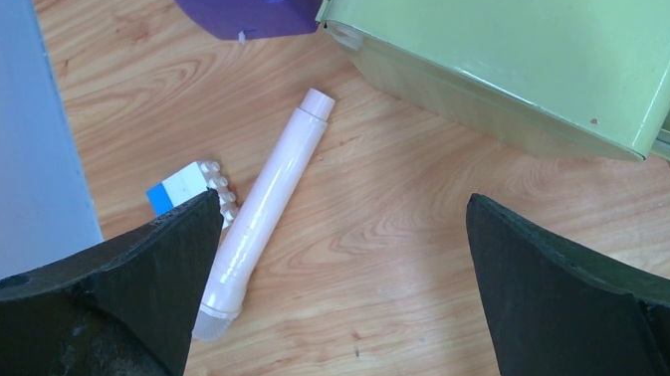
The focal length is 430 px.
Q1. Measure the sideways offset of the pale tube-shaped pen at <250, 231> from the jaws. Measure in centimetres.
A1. left: 8.1

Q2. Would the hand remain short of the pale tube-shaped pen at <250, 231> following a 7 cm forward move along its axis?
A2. Yes

